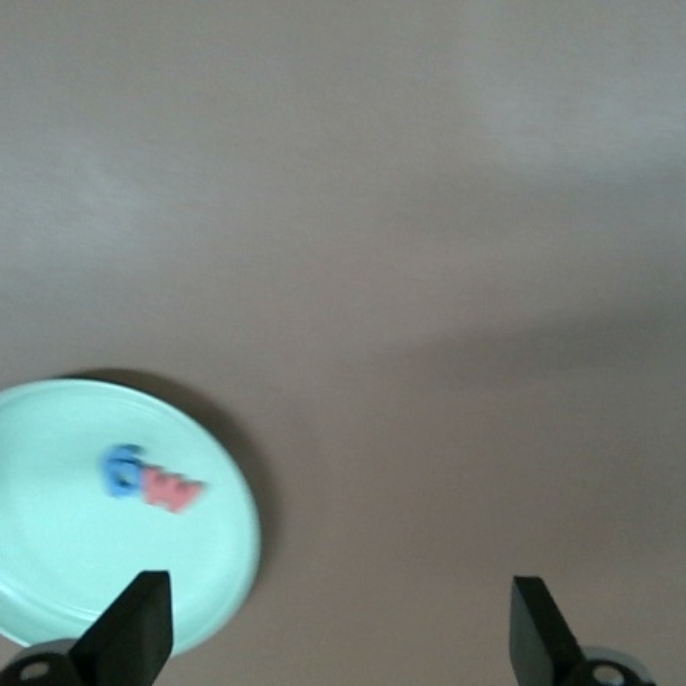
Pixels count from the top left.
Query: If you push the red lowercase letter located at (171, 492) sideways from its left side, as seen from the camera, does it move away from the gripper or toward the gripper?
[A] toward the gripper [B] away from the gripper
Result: [A]
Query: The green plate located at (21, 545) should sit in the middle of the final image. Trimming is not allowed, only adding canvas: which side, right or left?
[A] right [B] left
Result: [B]
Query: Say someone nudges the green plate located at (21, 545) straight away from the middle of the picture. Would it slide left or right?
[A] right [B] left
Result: [B]
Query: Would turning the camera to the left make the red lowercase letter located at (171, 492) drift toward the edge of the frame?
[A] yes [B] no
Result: [B]
